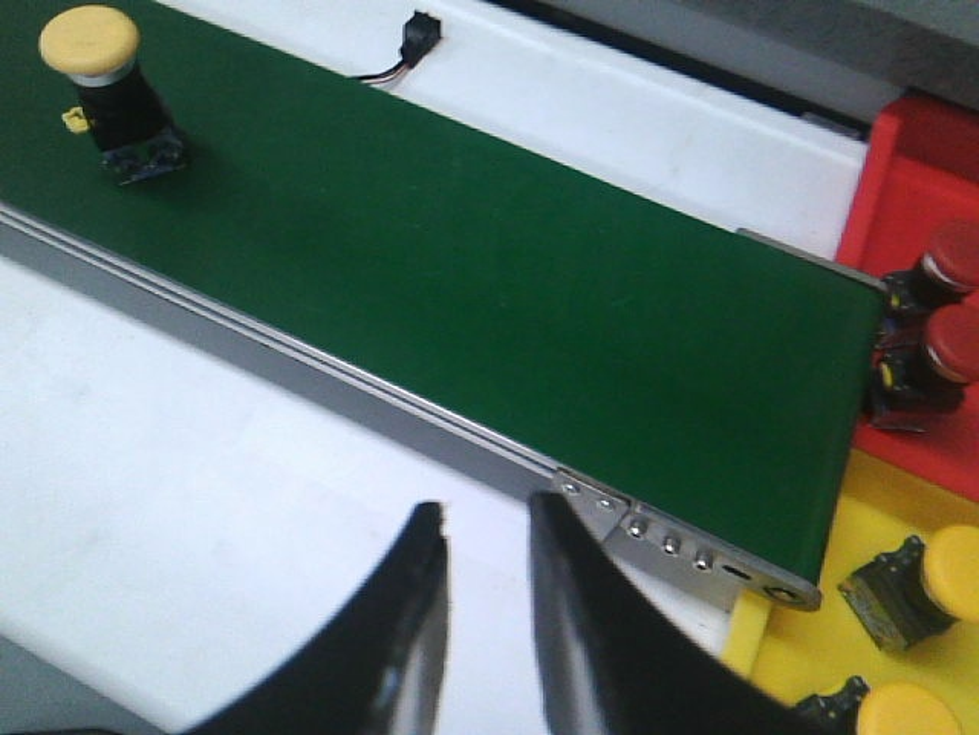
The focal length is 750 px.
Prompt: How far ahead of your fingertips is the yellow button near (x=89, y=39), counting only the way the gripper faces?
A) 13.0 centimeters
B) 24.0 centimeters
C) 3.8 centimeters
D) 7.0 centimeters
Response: B

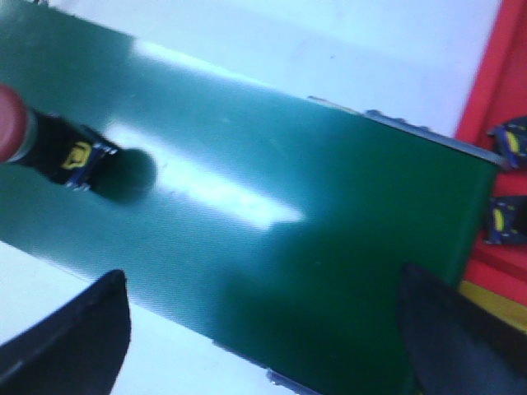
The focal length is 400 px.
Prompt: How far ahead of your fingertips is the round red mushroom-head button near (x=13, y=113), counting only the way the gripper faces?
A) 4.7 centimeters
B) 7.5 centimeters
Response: B

